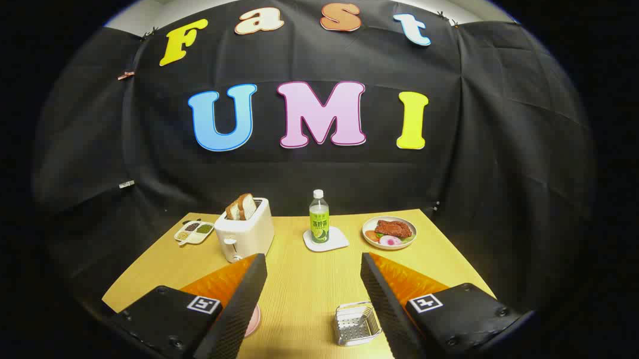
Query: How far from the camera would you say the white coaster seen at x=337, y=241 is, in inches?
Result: ~24.9 inches
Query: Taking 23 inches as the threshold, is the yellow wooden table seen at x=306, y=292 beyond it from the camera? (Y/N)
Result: N
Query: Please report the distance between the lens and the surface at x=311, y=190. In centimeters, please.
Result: ~88.7 centimeters
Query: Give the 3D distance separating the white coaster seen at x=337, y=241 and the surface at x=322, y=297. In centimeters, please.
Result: ~25.4 centimeters
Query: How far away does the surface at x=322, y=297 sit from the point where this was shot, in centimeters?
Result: ~40.5 centimeters
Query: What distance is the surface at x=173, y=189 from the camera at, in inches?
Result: ~34.4 inches
